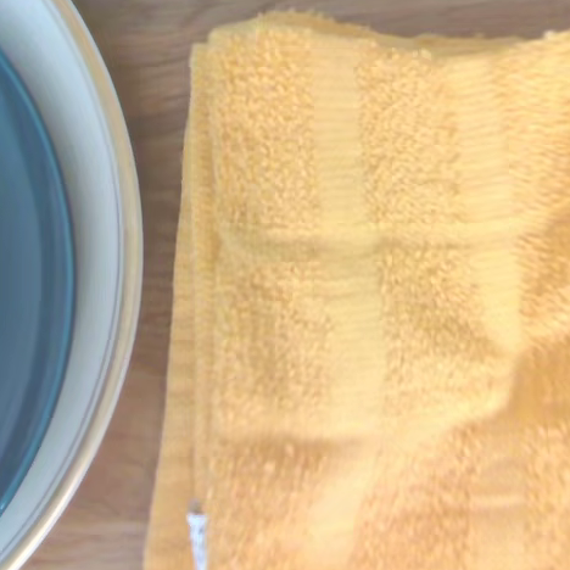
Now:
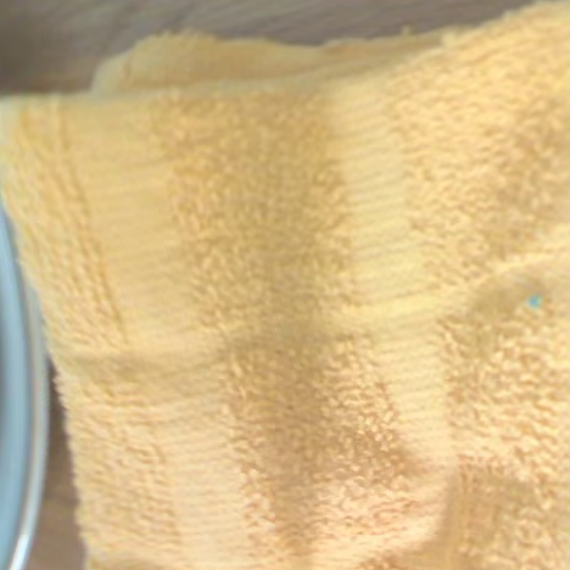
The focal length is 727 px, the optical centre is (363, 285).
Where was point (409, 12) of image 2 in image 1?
[472, 24]
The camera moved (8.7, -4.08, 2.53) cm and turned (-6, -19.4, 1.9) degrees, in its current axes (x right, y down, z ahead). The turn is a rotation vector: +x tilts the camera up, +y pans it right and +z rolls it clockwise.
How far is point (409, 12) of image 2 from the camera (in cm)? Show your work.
In image 1: (472, 24)
Lens distortion: small
With the camera's turn undone = (472, 24) rotated by (6, 19.4, -1.9) degrees = (749, -113)
Parallax in x = 749 - 409 = 340 px
Pixels from centre = 749 - 363 = 386 px
Depth = (focal length · move right - pixels from centre · move ahead) / parallax = (727 · 8.7 - 386 · 2.53) / 340 = (6324.9 - 976.58) / 340 = 5348.32 / 340 = 15.7 cm
